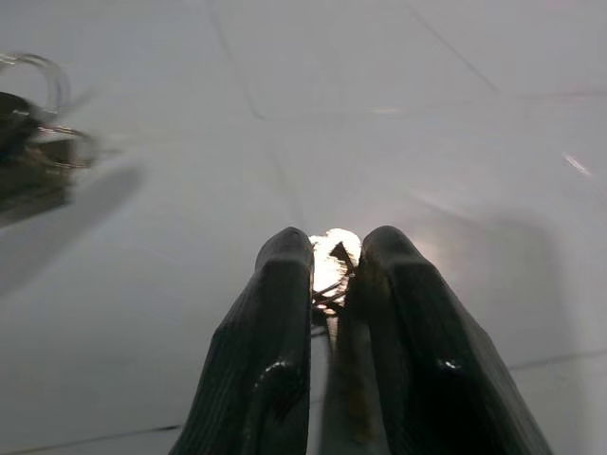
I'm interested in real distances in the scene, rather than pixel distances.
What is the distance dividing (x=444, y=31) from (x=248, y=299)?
0.18 m

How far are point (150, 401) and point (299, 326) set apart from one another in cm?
4.7

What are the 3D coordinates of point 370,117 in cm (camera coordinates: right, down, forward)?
(2.7, -4.2, 15.2)

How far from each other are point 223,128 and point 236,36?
0.227 ft

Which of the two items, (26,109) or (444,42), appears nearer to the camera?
(26,109)

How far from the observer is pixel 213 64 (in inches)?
6.72

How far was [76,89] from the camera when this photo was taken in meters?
0.15

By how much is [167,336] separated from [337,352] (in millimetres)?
43

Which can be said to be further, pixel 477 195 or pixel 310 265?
pixel 477 195

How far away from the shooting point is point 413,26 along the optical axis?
196 millimetres

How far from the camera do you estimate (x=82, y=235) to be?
0.373ft

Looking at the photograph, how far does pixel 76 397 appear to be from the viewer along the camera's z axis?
8.6 cm

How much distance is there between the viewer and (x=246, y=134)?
0.14 metres

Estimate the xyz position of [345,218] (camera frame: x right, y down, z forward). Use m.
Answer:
(0.014, -0.001, 0.120)

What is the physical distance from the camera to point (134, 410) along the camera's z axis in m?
0.09

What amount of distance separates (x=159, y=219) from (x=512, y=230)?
112 millimetres

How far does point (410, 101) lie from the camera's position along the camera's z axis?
0.521ft

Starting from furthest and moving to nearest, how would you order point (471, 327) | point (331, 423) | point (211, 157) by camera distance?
point (211, 157)
point (331, 423)
point (471, 327)

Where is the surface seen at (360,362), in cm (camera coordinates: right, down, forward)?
(1.4, 3.4, 9.1)

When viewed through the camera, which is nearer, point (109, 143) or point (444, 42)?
point (109, 143)

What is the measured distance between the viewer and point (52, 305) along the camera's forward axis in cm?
10.0

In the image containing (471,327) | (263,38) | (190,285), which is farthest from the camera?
(263,38)

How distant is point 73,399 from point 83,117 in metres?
0.10
